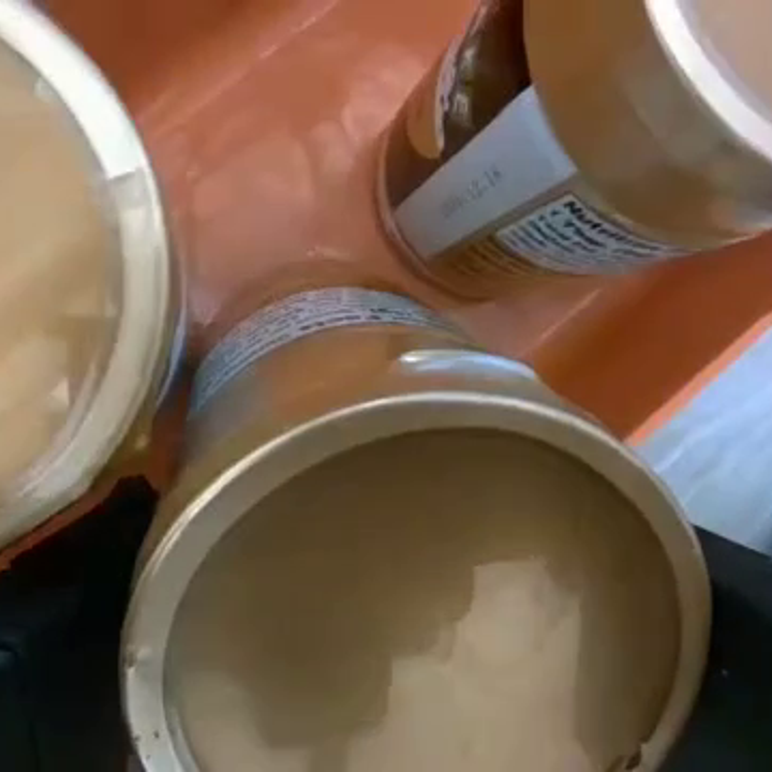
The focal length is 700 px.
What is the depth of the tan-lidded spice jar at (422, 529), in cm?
6.8
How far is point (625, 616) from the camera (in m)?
0.07
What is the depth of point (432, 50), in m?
0.17
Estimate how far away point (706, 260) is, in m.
0.17
